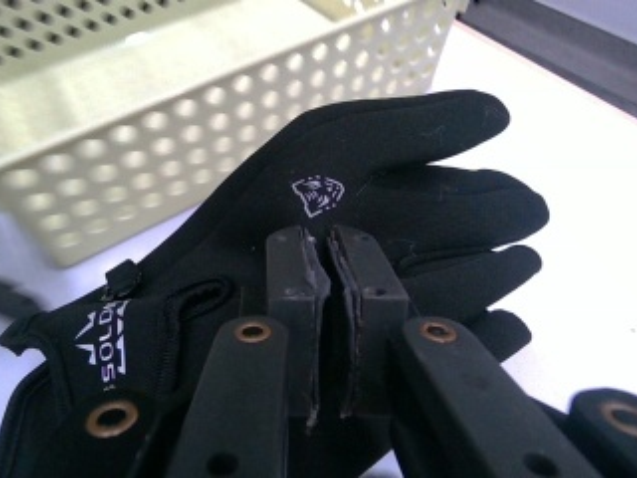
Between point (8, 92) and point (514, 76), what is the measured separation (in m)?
0.373

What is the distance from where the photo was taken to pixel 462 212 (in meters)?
0.159

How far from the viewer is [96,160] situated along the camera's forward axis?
179 millimetres

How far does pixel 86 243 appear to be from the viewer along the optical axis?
20.7cm

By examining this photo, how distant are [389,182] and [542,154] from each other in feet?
0.575

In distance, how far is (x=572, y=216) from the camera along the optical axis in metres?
0.255

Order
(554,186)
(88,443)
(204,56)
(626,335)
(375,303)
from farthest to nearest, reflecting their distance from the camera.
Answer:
(204,56)
(554,186)
(626,335)
(375,303)
(88,443)

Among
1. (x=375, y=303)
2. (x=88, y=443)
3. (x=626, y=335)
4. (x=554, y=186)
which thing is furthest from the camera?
(x=554, y=186)

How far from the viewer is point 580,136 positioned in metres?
0.292

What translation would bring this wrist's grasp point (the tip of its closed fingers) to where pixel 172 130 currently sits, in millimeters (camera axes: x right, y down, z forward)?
(-66, -58, 80)

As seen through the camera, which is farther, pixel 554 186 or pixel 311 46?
pixel 554 186

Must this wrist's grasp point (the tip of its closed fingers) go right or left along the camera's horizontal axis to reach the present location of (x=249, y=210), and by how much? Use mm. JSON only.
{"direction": "left", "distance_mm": 21}

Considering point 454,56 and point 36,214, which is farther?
point 454,56

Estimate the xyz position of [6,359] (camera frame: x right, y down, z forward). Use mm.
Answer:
(-147, 57, 190)

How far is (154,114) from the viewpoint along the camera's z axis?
0.181m

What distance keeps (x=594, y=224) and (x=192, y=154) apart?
0.728 ft

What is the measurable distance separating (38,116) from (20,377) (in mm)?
193

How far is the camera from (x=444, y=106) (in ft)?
0.480

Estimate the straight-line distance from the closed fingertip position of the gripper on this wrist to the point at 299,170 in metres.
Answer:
0.039

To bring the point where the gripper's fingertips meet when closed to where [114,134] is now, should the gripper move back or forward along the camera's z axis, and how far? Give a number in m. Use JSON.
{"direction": "forward", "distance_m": 0.063}

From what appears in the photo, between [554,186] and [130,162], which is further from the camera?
[554,186]

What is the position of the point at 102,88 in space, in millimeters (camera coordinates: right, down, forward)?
(-161, -112, 308)

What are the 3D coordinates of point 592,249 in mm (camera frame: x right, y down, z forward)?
(145, 6, 243)

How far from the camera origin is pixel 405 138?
145 millimetres

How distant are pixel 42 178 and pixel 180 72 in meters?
0.184

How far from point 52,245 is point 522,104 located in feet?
0.995

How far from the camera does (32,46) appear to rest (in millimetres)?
307
